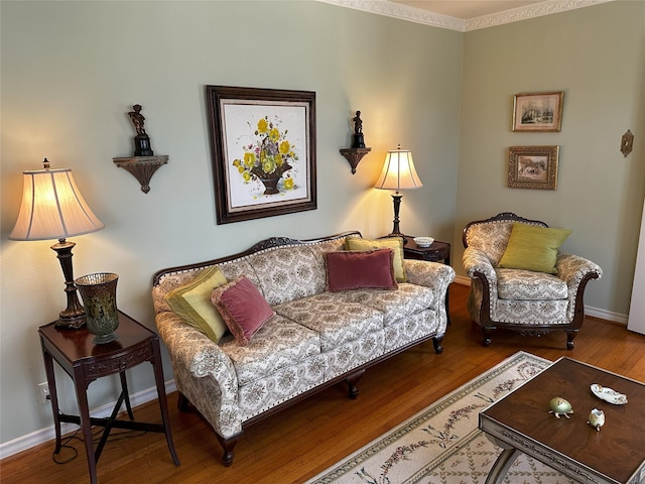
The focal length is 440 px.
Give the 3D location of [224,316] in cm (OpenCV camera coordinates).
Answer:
(-57, 43, 258)

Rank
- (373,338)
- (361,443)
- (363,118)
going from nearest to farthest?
(361,443), (373,338), (363,118)

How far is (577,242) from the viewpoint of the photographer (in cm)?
416

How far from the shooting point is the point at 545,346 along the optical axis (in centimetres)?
363

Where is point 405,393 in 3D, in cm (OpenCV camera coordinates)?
(56, 103, 300)

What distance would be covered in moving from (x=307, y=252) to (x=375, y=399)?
1.19 m

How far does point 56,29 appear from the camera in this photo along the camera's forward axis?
235 cm

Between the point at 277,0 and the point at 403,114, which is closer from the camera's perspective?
the point at 277,0

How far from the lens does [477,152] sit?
4.77 metres

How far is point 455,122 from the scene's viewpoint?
483cm

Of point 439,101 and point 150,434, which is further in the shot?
point 439,101

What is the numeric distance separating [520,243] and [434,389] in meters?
1.66

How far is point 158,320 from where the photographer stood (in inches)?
105

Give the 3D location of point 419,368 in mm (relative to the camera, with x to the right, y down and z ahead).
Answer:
(728, 947, 3316)

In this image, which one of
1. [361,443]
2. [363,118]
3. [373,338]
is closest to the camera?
[361,443]

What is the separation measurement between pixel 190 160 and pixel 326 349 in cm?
152

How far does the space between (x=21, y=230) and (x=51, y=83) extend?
0.82 metres

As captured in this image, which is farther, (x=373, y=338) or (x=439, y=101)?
(x=439, y=101)

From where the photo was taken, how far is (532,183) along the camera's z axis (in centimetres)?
436

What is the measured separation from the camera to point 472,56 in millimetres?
4645

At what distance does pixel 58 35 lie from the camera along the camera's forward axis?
2.36m

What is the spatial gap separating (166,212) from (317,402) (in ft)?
5.25

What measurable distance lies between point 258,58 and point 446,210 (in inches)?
109
